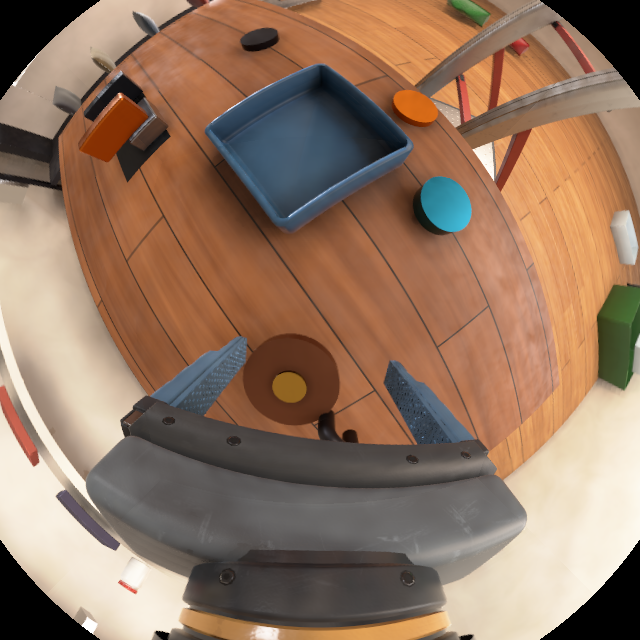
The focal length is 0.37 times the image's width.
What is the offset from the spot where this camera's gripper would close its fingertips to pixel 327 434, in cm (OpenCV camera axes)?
(0.9, 7.0, -0.4)

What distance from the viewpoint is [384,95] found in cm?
21.5

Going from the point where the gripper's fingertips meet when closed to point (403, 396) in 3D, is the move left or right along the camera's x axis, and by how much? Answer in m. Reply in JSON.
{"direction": "right", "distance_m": 0.064}

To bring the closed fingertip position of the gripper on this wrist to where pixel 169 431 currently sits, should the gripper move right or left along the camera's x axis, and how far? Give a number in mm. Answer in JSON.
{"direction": "left", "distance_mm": 45}

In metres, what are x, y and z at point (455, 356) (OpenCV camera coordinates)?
(0.187, 0.050, 0.283)

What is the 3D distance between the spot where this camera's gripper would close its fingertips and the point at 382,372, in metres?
0.12

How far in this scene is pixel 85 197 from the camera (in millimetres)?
248

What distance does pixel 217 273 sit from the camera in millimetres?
272

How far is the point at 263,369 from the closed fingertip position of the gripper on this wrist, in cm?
5.9

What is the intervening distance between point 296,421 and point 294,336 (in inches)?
3.71

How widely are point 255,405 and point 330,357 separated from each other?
0.320ft

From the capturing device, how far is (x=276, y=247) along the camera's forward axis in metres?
0.27

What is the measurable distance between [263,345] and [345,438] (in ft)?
0.44

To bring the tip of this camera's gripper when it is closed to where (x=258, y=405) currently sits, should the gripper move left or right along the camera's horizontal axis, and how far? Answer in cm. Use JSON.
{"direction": "left", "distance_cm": 6.3}

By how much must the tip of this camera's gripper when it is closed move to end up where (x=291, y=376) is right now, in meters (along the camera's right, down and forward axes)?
(-0.025, 0.017, 0.015)

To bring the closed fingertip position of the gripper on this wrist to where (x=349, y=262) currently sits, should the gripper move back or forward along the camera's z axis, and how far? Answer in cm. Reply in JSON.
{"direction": "forward", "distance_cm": 6.0}

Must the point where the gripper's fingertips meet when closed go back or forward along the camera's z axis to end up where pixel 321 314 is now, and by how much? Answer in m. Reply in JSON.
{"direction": "forward", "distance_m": 0.073}

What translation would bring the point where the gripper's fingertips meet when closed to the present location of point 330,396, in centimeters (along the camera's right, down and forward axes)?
(1.3, 4.0, 2.3)

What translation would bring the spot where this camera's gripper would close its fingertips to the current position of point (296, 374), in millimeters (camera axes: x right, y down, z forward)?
(-20, 15, 15)

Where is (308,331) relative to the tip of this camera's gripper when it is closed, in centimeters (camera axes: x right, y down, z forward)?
(-1.1, -2.4, 7.7)
